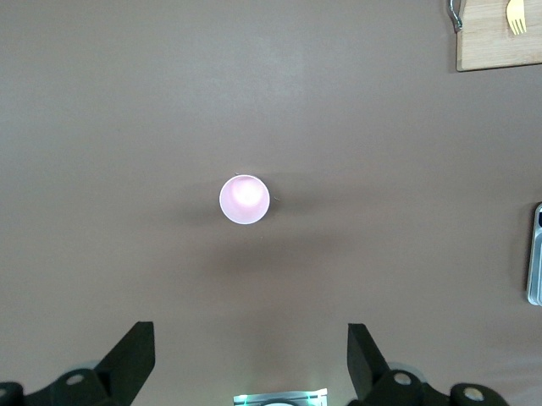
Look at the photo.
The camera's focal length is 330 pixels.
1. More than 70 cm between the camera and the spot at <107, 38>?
no
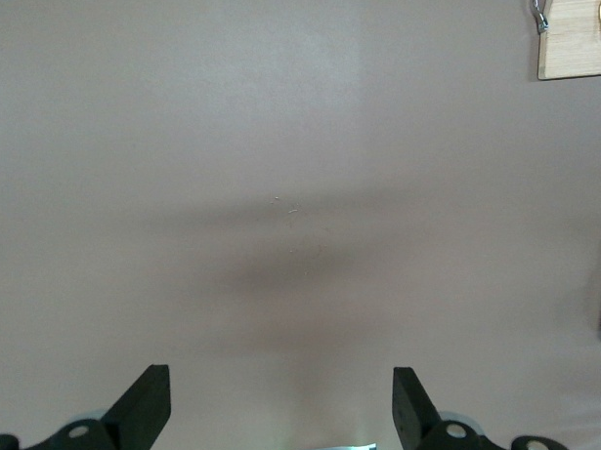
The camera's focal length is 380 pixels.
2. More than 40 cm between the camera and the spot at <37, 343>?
yes
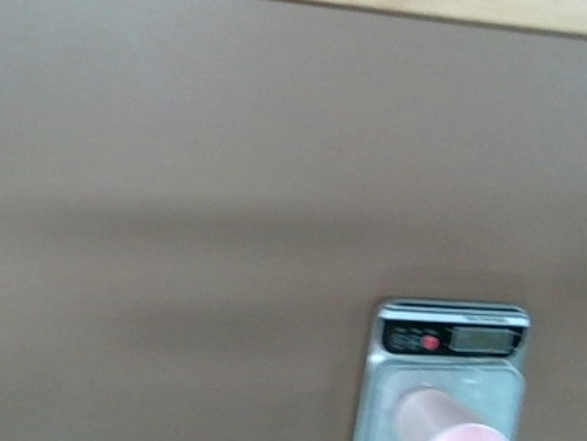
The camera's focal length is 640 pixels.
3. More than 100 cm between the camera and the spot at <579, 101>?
no
